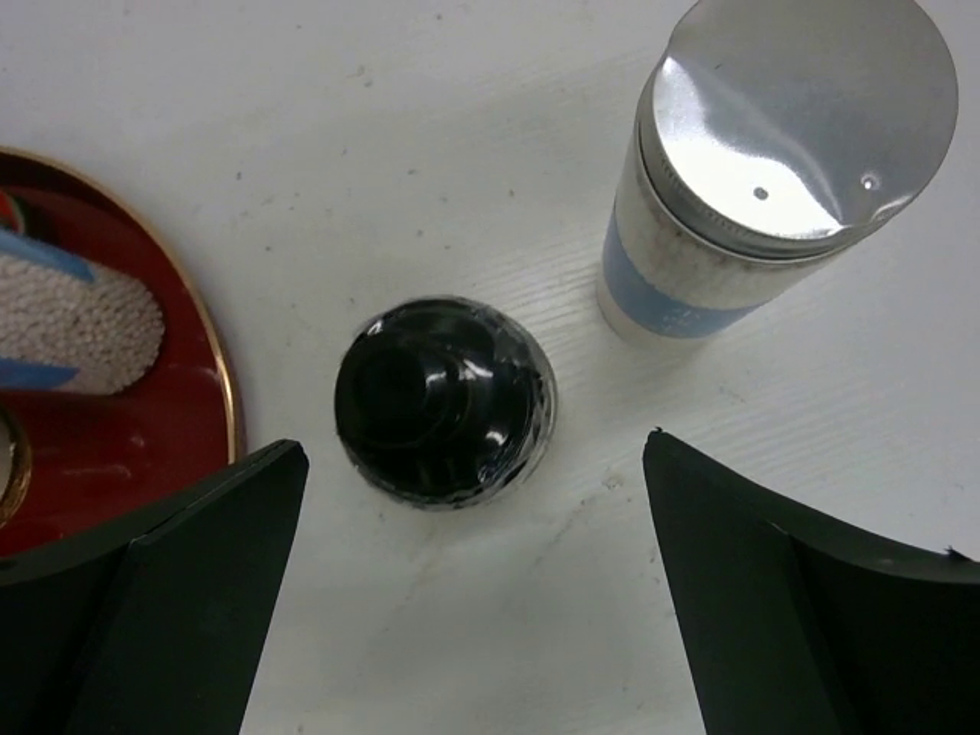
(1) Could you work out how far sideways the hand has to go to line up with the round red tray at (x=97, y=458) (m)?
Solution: left: 0.179 m
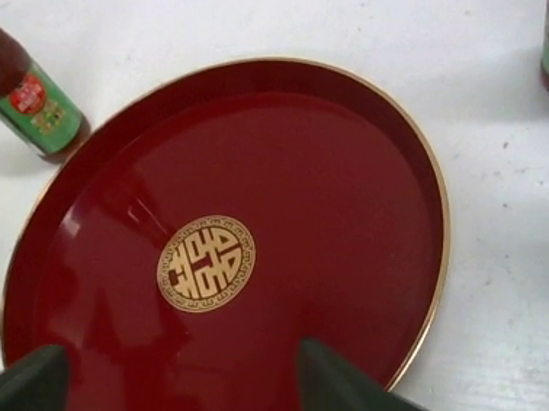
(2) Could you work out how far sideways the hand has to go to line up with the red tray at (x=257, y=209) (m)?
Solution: right: 0.044 m
